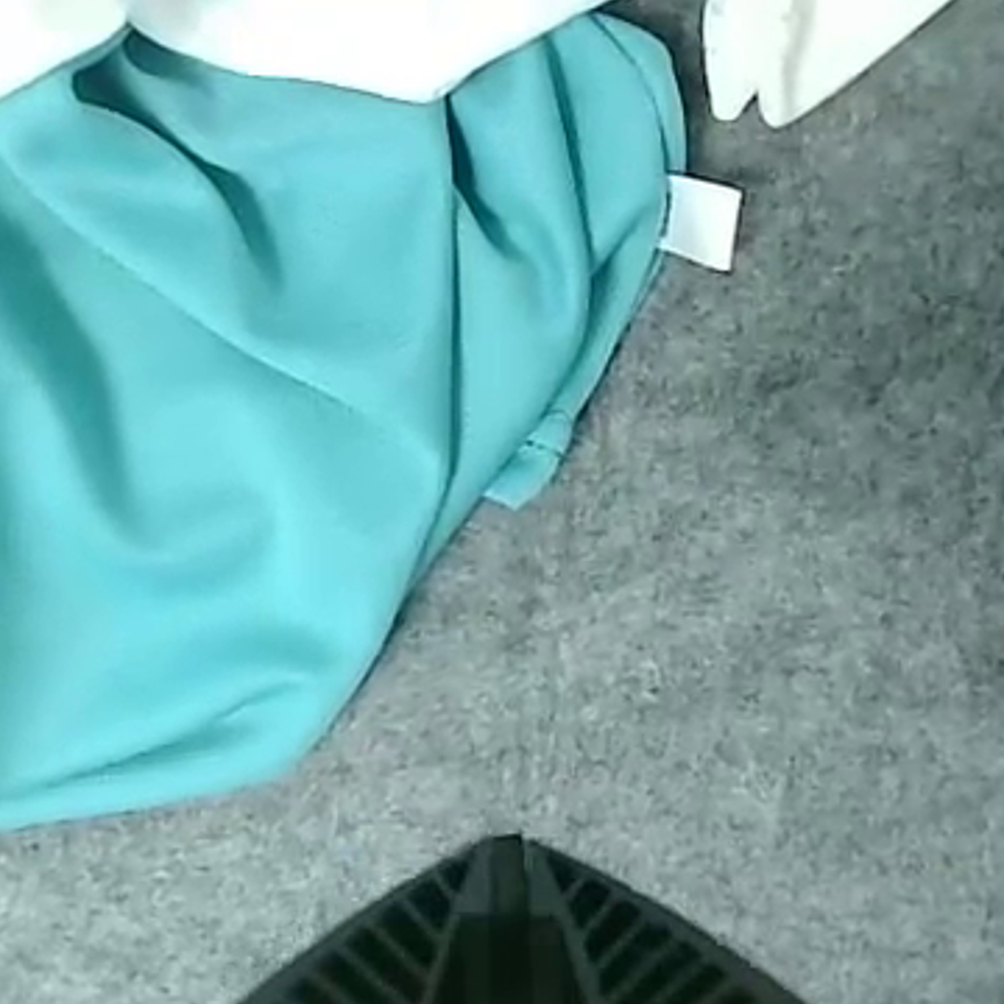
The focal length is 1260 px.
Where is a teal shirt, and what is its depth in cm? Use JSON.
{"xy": [118, 389], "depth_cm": 20.2}
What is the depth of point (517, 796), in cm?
22.9
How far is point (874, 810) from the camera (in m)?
0.226
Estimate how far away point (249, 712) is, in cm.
22.1
